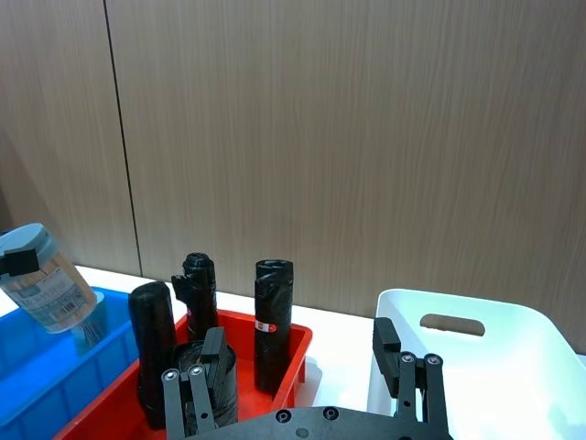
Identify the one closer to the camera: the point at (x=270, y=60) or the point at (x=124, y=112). point at (x=270, y=60)
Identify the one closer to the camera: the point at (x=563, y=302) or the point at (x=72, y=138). point at (x=563, y=302)
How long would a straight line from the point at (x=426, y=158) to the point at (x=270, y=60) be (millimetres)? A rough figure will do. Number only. 270
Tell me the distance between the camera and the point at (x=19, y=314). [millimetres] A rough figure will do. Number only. 487
